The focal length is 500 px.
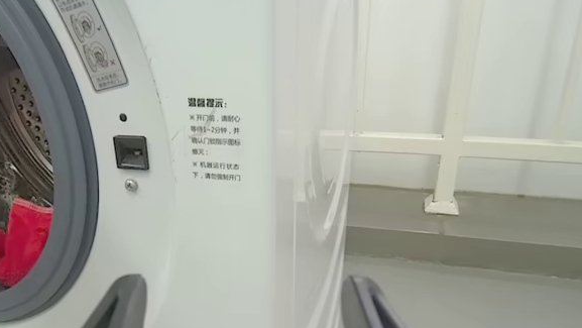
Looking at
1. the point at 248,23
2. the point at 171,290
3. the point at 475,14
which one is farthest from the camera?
the point at 475,14

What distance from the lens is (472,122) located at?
3.640ft

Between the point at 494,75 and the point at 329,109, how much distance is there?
2.482ft

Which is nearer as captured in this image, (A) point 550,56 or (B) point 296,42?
(B) point 296,42

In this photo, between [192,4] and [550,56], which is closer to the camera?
[192,4]

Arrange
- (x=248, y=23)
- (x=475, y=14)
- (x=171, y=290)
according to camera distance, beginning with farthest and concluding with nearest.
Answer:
1. (x=475, y=14)
2. (x=171, y=290)
3. (x=248, y=23)

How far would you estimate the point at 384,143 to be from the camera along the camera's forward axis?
1065 millimetres

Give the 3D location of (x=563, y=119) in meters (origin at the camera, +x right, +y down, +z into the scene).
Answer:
(0.533, -0.085, 1.063)

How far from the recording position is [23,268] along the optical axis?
40.5 cm

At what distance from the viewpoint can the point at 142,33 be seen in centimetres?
25.4

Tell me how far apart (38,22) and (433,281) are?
0.922 meters

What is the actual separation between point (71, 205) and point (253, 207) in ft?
0.446

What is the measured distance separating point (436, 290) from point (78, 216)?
822 mm

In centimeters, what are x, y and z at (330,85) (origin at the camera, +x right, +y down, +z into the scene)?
(3.0, -6.5, 42.7)

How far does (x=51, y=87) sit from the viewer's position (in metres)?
0.297

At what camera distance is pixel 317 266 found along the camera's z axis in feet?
1.461

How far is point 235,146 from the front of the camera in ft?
0.872

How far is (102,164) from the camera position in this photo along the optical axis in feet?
1.012

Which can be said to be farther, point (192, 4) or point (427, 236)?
point (427, 236)

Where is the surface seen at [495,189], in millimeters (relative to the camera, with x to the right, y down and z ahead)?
(453, 59, 1180)

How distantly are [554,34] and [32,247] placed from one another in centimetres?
100.7

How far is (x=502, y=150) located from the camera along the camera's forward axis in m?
1.049

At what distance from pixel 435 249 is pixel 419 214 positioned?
0.089m
